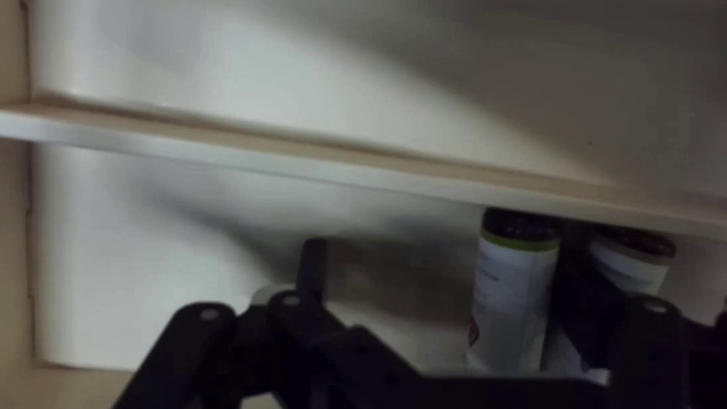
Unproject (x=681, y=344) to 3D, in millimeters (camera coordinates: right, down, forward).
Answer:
(63, 28, 100)

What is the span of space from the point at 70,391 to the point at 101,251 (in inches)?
1.89

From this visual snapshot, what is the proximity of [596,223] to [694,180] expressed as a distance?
0.042 metres

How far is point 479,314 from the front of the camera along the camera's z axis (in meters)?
0.154

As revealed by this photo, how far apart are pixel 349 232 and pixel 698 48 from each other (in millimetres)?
123

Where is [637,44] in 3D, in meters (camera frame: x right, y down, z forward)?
(0.084, -0.049, 0.155)

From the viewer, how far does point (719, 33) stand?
0.157m

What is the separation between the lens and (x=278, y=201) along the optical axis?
156mm

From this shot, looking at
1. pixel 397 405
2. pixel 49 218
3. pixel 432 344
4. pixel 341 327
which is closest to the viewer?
pixel 397 405

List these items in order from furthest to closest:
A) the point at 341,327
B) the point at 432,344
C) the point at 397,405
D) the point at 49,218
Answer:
the point at 432,344 > the point at 49,218 > the point at 341,327 > the point at 397,405

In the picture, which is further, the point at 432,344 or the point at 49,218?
the point at 432,344

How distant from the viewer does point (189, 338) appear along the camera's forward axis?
10.1 cm

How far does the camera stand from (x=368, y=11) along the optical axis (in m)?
0.143

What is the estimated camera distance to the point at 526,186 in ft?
0.495

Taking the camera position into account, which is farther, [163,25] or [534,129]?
[534,129]

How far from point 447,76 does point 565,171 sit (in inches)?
2.06

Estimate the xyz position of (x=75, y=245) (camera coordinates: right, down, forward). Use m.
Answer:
(-0.091, 0.013, 0.152)

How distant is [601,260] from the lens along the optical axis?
0.155 metres

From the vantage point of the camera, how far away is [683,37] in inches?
6.13

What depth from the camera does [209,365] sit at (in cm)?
9.6

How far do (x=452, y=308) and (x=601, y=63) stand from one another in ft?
0.306
